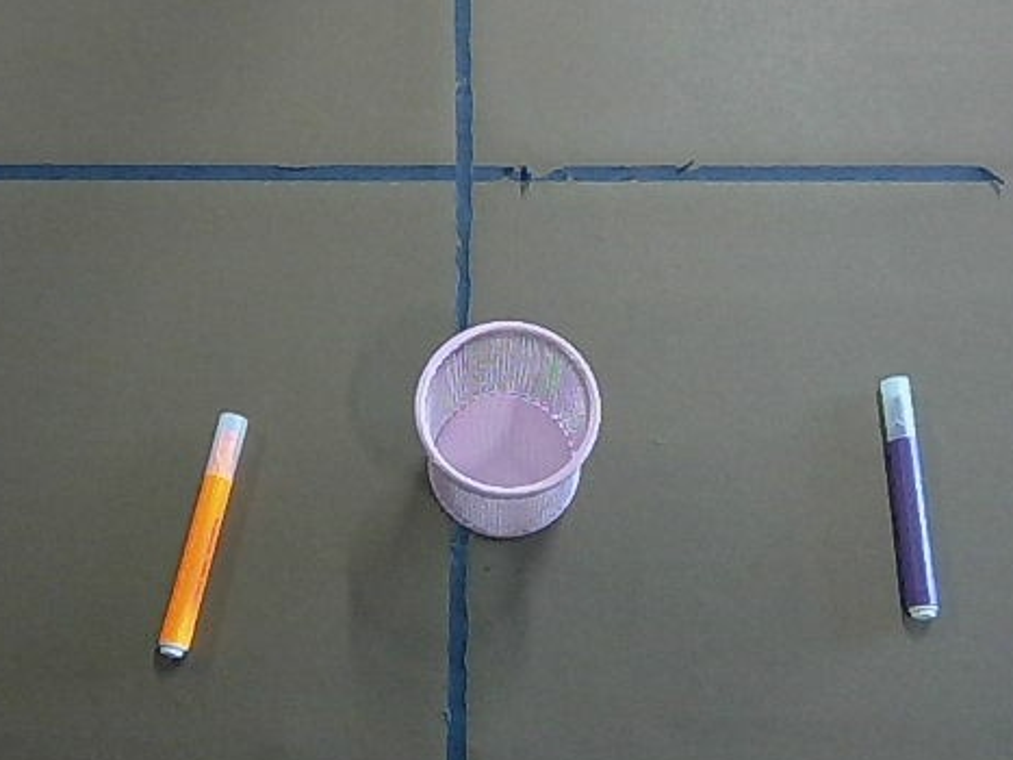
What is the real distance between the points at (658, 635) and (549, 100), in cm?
32.8
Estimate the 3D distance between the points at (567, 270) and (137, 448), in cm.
26.3
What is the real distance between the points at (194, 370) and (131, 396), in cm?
3.8
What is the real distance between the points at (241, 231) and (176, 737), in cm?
28.9
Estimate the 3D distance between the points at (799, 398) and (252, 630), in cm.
32.7
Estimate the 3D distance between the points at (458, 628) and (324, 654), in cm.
7.2
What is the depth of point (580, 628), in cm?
80.3
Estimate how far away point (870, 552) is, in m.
0.820
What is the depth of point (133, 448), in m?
0.837
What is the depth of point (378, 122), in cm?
91.0
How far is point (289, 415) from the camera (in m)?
0.848
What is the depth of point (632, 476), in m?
0.833
